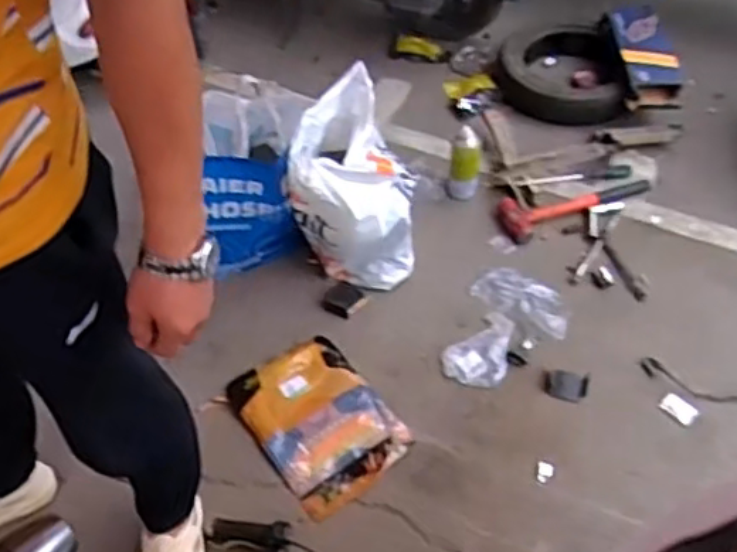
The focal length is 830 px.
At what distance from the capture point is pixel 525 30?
183.9cm

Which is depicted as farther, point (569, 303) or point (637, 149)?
point (637, 149)

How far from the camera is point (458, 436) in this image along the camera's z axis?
1.464 m

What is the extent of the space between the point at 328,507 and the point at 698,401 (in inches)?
25.28

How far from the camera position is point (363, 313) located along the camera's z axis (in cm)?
156.8

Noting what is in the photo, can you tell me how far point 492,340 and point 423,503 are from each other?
1.065ft

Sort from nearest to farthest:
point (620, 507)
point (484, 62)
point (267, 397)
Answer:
point (620, 507), point (267, 397), point (484, 62)

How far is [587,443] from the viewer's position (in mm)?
1396

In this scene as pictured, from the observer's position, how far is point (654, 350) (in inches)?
58.71

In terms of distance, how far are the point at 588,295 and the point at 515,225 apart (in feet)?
0.638

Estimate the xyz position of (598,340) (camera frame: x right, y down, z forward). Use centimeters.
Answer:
(40.6, 11.4, 149.3)

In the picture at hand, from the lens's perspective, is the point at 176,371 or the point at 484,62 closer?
the point at 176,371

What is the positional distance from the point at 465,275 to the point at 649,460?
1.497ft

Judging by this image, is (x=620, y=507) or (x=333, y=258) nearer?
(x=620, y=507)

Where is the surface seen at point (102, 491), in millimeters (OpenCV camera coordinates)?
(-447, 364, 1378)

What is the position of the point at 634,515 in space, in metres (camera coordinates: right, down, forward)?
(0.407, 0.369, 1.300)

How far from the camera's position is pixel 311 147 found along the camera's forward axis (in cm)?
140.4

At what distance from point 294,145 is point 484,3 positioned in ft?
2.161

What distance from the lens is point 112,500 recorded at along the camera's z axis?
136.7cm

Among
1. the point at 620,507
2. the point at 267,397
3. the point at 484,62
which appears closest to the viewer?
the point at 620,507

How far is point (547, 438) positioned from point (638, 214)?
1.627 ft

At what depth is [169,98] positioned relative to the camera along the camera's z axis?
623 mm

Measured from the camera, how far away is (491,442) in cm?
140.9
